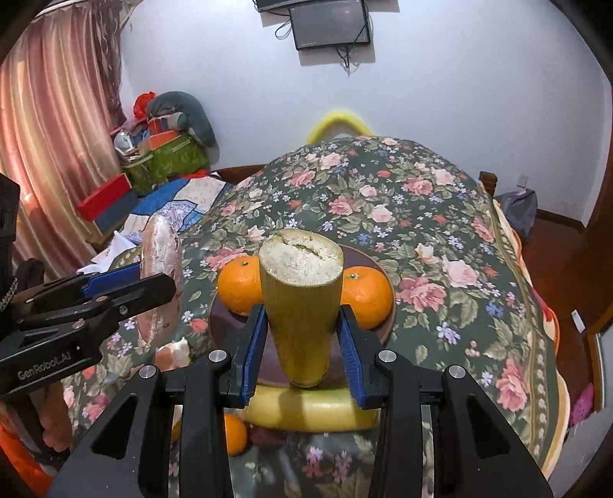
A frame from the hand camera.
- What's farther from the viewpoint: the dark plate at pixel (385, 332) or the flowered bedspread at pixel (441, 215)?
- The flowered bedspread
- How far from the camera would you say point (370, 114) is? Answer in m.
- 1.123 m
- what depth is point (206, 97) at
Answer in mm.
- 1273 mm
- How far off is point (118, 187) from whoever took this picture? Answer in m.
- 0.833 m
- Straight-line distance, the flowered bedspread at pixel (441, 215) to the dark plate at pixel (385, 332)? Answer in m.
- 0.259 m
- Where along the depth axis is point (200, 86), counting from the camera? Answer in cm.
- 122.0 cm
